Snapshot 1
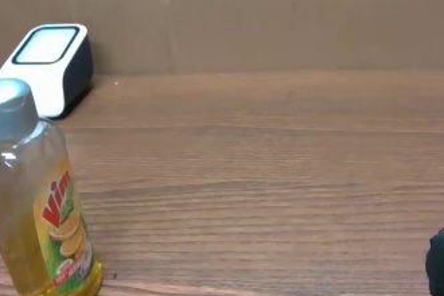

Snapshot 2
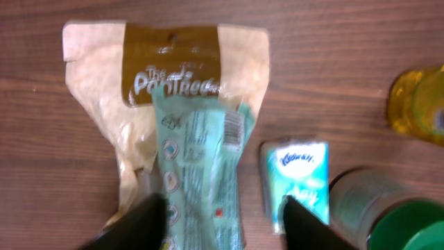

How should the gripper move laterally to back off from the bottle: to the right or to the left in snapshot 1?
Right
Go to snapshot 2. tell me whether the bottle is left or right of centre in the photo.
Right
